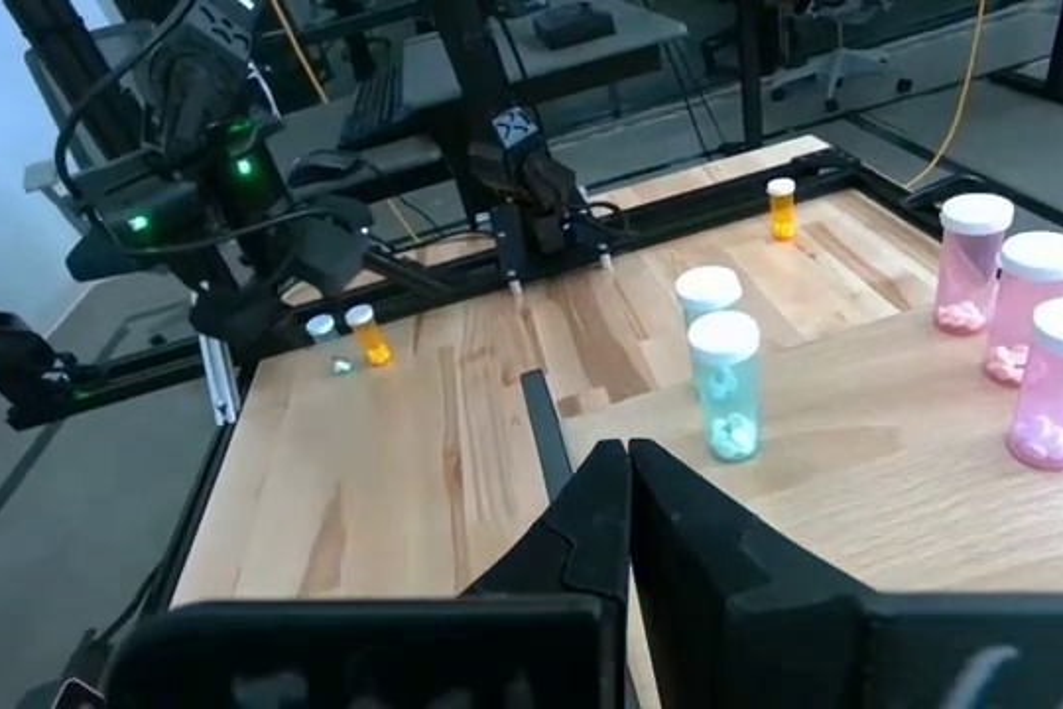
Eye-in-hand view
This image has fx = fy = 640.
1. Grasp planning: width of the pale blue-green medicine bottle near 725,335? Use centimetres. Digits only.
2.3
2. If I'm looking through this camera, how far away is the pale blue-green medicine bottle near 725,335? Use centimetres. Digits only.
24.1
